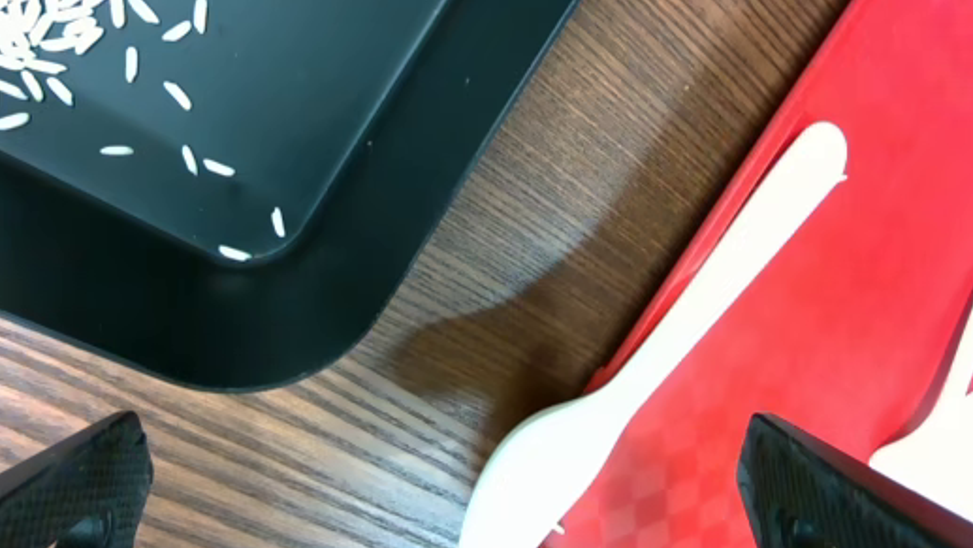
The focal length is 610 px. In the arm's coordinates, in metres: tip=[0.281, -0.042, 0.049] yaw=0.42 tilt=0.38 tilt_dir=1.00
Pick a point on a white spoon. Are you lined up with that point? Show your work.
White spoon: pixel (542, 469)
Spot straight below the gripper: (366, 304)
Error right in the image: about 0.045 m
Error up in the image: about -0.049 m
Image right, in the arm's axes = (cos(yaw), sin(yaw)) = (cos(0.42), sin(0.42)) = (0.913, 0.408)
Image up, in the arm's axes = (-sin(yaw), cos(yaw)) = (-0.408, 0.913)
Move = error right * image right + error up * image up = 0.045 * (0.913, 0.408) + (-0.049) * (-0.408, 0.913) = (0.061, -0.026) m
Target = tip + move = (0.281, -0.042) + (0.061, -0.026) = (0.342, -0.068) m
Length of the move = sqrt(0.061^2 + (-0.026)^2) = 0.066 m
Lined up (within 0.02 m)? 0.066 >= 0.02, so no
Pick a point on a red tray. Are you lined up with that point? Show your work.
Red tray: pixel (821, 354)
Spot straight below the gripper: (366, 304)
Error right in the image: about 0.156 m
Error up in the image: about -0.036 m
Image right, in the arm's axes = (cos(yaw), sin(yaw)) = (cos(0.42), sin(0.42)) = (0.913, 0.408)
Image up, in the arm's axes = (-sin(yaw), cos(yaw)) = (-0.408, 0.913)
Move = error right * image right + error up * image up = 0.156 * (0.913, 0.408) + (-0.036) * (-0.408, 0.913) = (0.157, 0.031) m
Target = tip + move = (0.281, -0.042) + (0.157, 0.031) = (0.438, -0.011) m
Length of the move = sqrt(0.157^2 + 0.031^2) = 0.160 m
Lined up (within 0.02 m)? 0.160 >= 0.02, so no
